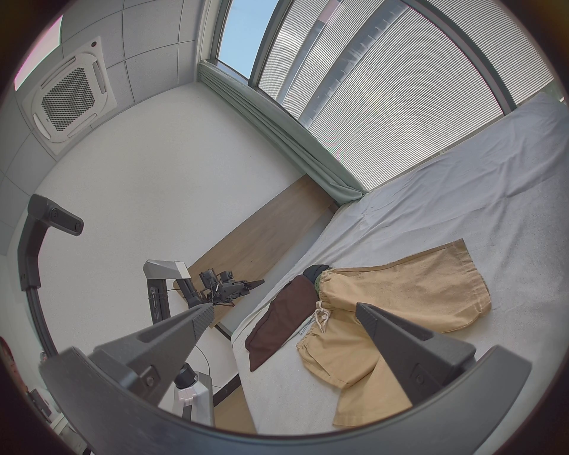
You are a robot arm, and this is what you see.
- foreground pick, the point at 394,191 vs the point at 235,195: the point at 394,191
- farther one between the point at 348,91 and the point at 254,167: the point at 254,167
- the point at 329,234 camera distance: 105.2 centimeters
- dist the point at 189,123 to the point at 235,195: 94.4 centimeters
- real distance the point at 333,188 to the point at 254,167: 72.4 centimeters
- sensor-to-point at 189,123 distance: 118.3 centimeters
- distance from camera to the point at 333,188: 128.8 centimeters
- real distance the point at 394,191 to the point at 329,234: 51.2 centimeters
